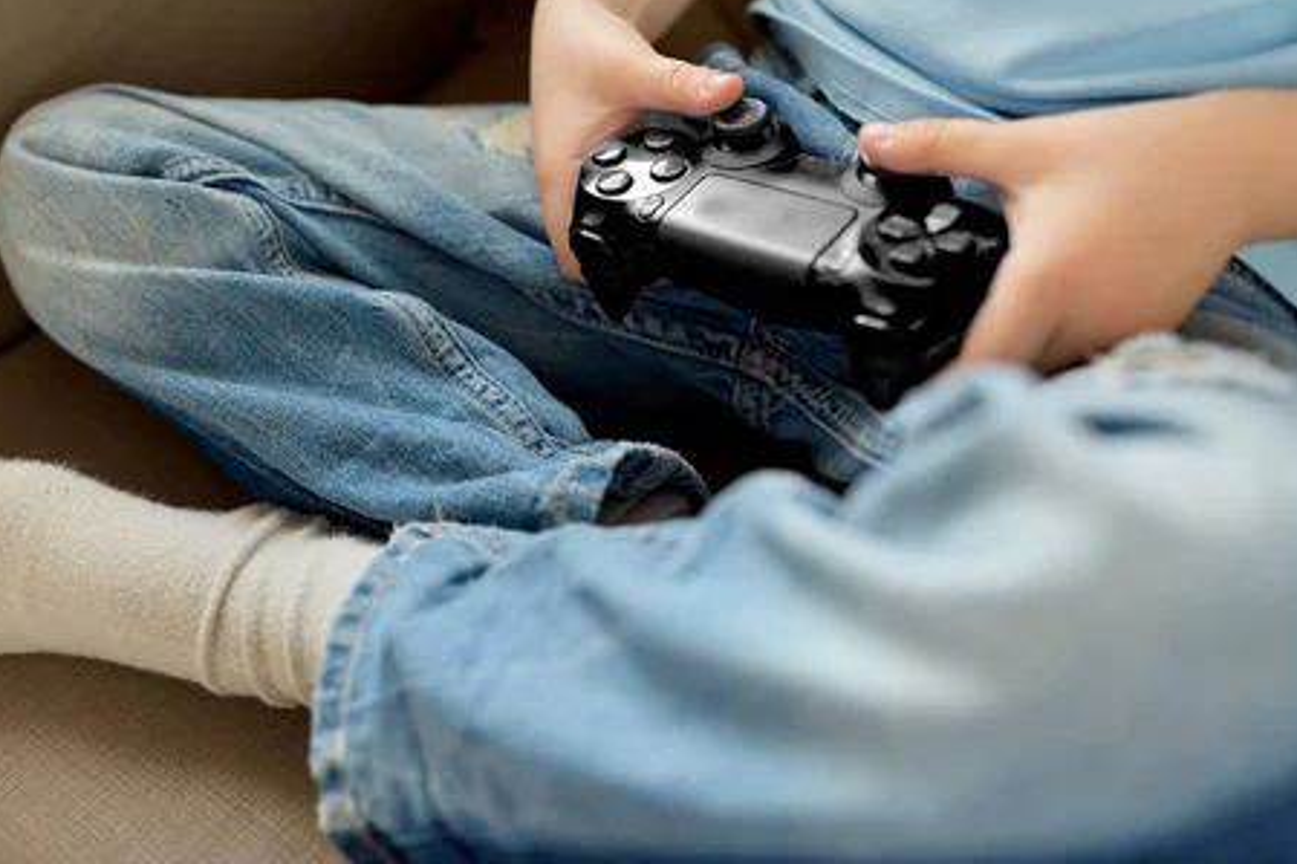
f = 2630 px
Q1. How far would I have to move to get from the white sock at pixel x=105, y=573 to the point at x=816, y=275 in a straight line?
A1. Approx. 28.7 cm

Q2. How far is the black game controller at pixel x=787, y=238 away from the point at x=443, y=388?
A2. Approx. 15.3 cm

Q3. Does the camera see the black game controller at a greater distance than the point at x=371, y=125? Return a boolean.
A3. False

